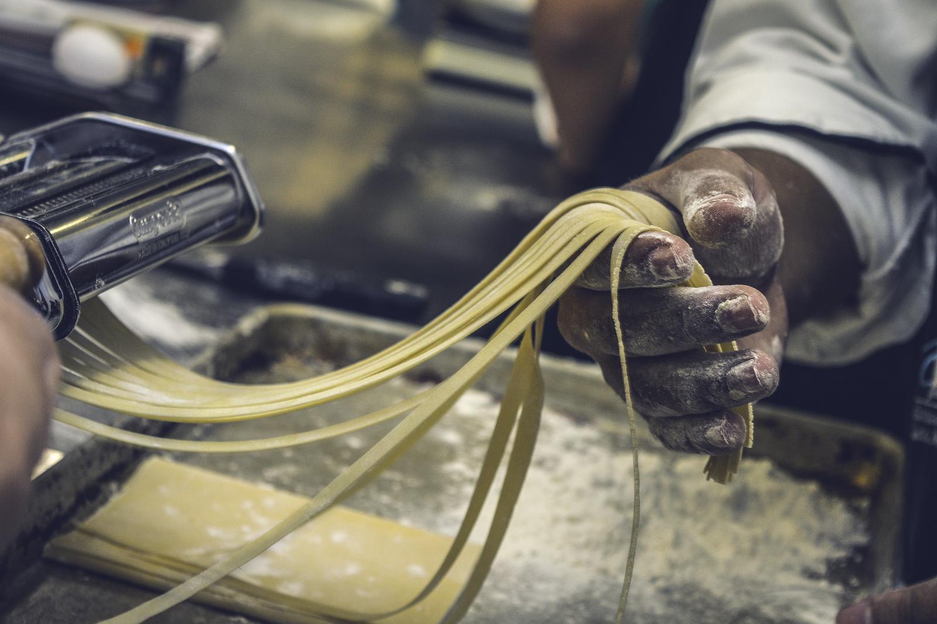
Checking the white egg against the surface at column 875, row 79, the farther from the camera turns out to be the white egg.
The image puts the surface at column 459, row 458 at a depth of 0.571 m.
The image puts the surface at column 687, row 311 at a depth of 0.402 m.
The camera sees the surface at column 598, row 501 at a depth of 0.558 m.
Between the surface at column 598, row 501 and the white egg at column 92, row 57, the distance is 0.535 m.
